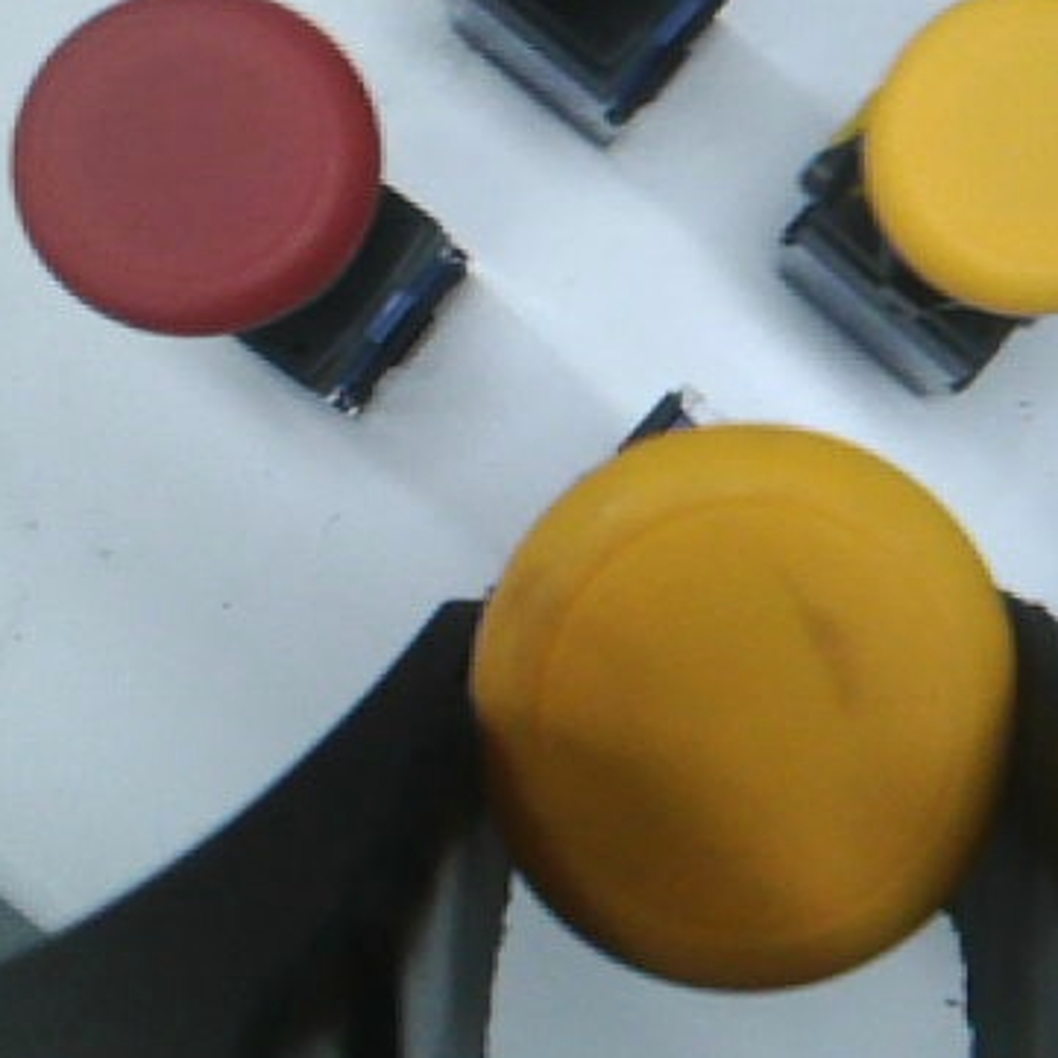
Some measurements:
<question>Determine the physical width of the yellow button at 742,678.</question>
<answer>4.0 cm</answer>
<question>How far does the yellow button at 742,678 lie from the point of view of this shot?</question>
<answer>10.5 cm</answer>
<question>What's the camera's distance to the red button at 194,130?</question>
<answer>15.4 cm</answer>
